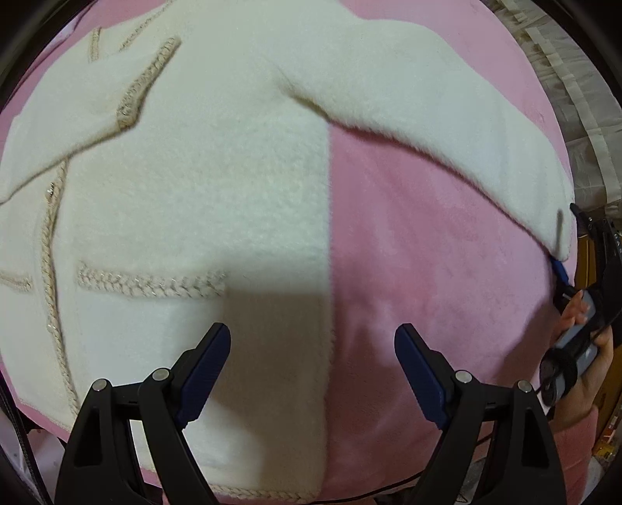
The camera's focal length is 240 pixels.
The photo places the surface at x=265, y=230 at a depth of six inches.
The depth at the surface at x=174, y=250 is five inches.
Relative to the camera, the surface at x=276, y=259 sits at a depth of six inches.
The distance from the camera to the surface at x=223, y=461 is six inches.
The estimated depth of the surface at x=437, y=261 from the camera is six inches.
The distance between the lens and the surface at x=333, y=173 is six inches.
Looking through the camera, the surface at x=320, y=147 is about six inches away.
